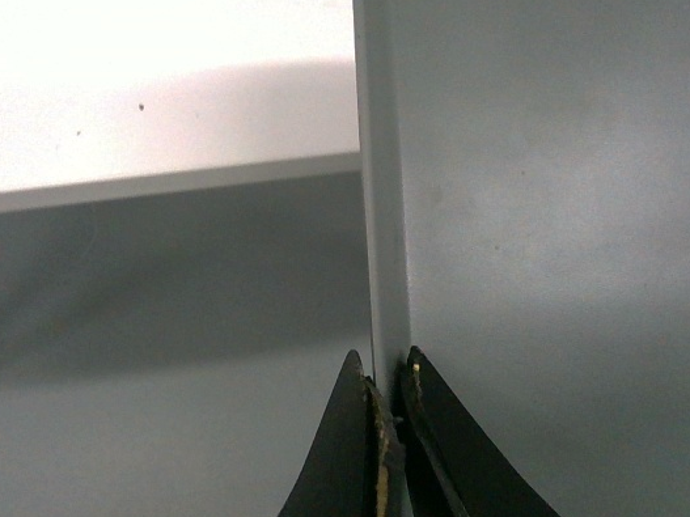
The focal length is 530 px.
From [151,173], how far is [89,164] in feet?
0.094

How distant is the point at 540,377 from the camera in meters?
0.107

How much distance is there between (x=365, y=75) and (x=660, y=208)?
7.1 cm

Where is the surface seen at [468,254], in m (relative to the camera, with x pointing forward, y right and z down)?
(0.112, 0.026, -0.001)

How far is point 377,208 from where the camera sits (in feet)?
0.304

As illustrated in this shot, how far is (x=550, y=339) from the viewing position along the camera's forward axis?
0.358ft

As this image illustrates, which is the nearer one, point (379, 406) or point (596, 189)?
point (379, 406)

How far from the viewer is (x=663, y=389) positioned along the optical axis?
0.354 ft

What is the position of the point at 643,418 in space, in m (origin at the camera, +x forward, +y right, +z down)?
(0.107, 0.059, 0.032)

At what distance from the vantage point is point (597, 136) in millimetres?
120

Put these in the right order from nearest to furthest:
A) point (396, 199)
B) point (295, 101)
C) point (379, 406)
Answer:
point (379, 406) → point (396, 199) → point (295, 101)

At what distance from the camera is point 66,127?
0.836ft

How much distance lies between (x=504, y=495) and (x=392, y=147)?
0.214 feet

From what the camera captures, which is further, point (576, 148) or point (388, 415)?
point (576, 148)

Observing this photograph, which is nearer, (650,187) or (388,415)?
(388,415)

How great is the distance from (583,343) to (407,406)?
4.7cm

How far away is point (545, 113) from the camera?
12.1cm

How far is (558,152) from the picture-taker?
0.119 meters

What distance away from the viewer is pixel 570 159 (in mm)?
119

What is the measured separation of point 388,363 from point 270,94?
211 millimetres

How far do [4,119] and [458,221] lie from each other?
0.244 meters

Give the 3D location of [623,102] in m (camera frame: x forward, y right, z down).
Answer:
(0.121, 0.063, -0.035)

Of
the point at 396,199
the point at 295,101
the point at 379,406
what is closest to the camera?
the point at 379,406
